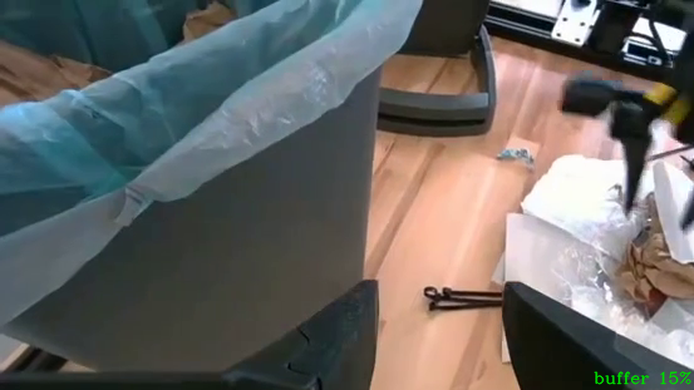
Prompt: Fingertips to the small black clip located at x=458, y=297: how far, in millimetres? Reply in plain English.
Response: 271mm in a straight line.

